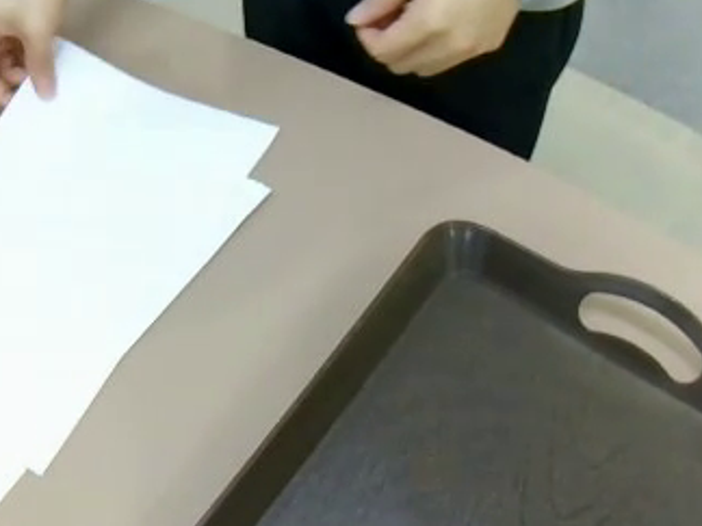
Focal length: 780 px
**Question:** quick check: pixel (326,496) or pixel (187,304) closer to cam?
**Answer:** Pixel (326,496).

**Question:** Work out how far pixel (638,7) is from the camera's viewpoint. Measure in mm.
**Answer:** 2013mm.

**Question:** Let me know the depth of pixel (404,137). Measure in mm.
**Answer:** 557mm.

**Question:** Please compare pixel (681,496) and pixel (256,258) and say which is nearer to the camera.
**Answer:** Pixel (681,496).

**Question:** Tell me the distance from the viewpoint to pixel (510,377). Measure in mm.
**Answer:** 450mm.

**Question:** How far apart are pixel (187,304) and pixel (404,137) in real space, point to point (mm)?
**Answer:** 196mm.

